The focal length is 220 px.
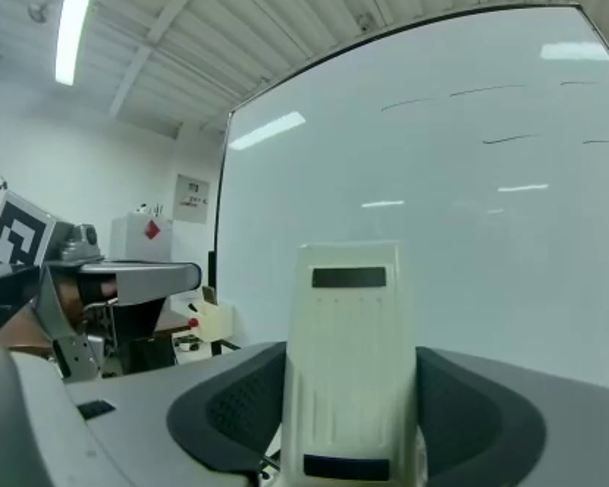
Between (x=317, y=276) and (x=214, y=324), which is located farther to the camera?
(x=214, y=324)

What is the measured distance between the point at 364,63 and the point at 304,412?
25.96 inches

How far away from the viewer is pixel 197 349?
251.7 centimetres

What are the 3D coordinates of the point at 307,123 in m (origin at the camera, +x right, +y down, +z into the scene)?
(-0.002, -0.318, 0.554)

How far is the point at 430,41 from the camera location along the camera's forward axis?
13.41 inches

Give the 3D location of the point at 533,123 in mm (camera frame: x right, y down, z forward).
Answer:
(379, -211, 221)

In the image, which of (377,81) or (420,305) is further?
(377,81)

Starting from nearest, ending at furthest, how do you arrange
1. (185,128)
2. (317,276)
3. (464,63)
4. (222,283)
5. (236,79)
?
(317,276)
(464,63)
(222,283)
(236,79)
(185,128)

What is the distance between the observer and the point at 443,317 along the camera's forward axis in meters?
0.321

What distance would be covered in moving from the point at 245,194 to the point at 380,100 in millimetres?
472

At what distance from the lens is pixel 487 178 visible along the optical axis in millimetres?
280

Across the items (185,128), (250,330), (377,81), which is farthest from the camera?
(185,128)

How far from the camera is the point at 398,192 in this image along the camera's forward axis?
387 mm

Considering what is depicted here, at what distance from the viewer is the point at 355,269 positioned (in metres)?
0.087

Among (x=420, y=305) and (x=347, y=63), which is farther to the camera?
(x=347, y=63)

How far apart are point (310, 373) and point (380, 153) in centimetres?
43.7

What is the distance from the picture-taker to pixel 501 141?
0.859 feet

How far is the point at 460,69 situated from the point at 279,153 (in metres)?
0.496

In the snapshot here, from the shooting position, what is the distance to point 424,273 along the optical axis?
34.7cm

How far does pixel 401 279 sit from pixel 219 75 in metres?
2.596

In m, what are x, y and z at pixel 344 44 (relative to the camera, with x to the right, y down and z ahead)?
(0.236, -1.629, 1.422)

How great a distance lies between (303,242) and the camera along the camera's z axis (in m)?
0.531

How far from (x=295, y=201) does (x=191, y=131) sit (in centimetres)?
302.4
